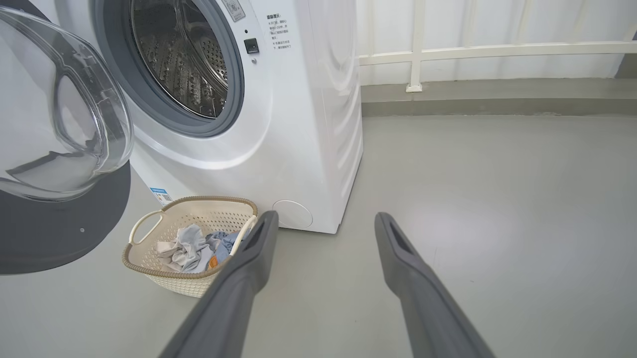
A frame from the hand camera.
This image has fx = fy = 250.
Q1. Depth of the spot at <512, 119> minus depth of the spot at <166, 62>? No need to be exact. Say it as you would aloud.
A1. thirty-four centimetres

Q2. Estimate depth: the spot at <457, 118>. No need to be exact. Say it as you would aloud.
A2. one hundred two centimetres

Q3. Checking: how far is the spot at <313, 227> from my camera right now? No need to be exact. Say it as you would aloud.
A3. sixty-one centimetres

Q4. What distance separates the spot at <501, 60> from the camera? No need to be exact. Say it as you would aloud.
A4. one hundred eight centimetres

